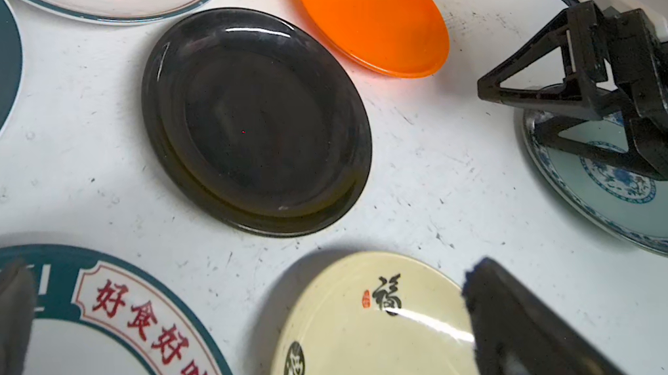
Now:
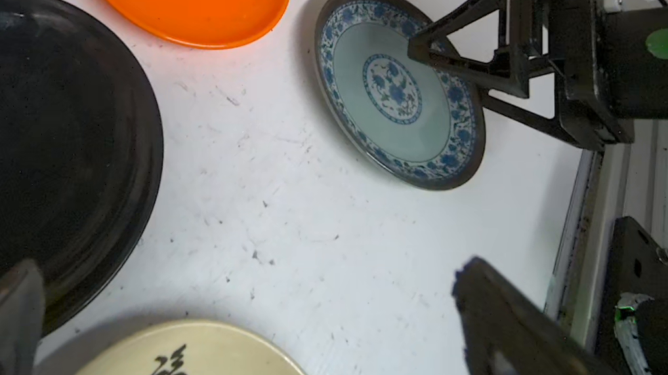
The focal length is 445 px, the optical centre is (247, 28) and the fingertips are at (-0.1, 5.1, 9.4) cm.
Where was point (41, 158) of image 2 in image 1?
[289, 127]
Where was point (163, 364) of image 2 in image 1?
[384, 284]
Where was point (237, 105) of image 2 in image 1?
[412, 124]
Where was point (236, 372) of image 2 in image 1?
[437, 305]
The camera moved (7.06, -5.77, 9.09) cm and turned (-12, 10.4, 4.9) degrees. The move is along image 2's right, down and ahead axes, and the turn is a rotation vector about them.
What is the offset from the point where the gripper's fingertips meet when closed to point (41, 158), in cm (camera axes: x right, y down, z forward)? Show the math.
Same point in image 1: (289, 127)
Lens distortion: small
Without the rotation = (289, 127) rotated by (12, -10.4, -4.9) degrees = (212, 32)
Parallax in x = 212 - 41 = 171 px
Pixels from centre = 212 - 247 = -35 px
Depth = (focal length * move right - pixels from centre * move ahead) / parallax = (445 * 7.06 - (-35) * 9.09) / 171 = (3141.7 - (-318.15)) / 171 = 3459.85 / 171 = 20.2 cm
Right of the camera ≈ -9.4 cm
Down from the camera ≈ 5.6 cm
From the fingertips = (right, down, depth) - fingertips = (-9.4, 5.6, 20.2) - (-0.1, 5.1, 9.4) = (-9.3, 0.5, 10.8) cm
Between the fingers? no
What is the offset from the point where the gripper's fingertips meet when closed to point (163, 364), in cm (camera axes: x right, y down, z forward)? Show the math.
Same point in image 1: (384, 284)
Lens distortion: small
Without the rotation = (384, 284) rotated by (12, -10.4, -4.9) degrees = (306, 157)
Parallax in y = 157 - 364 = -207 px
Pixels from centre = 157 - 28 = 129 px
Depth = (focal length * move down - pixels from centre * move ahead) / parallax = (445 * (-5.77) - 129 * 9.09) / (-207) = (-2567.65 - 1172.61) / (-207) = -3740.26 / (-207) = 18.1 cm
Right of the camera ≈ -3.4 cm
Down from the camera ≈ 12.9 cm
From the fingertips = (right, down, depth) - fingertips = (-3.4, 12.9, 18.1) - (-0.1, 5.1, 9.4) = (-3.3, 7.8, 8.7) cm
Between the fingers? no
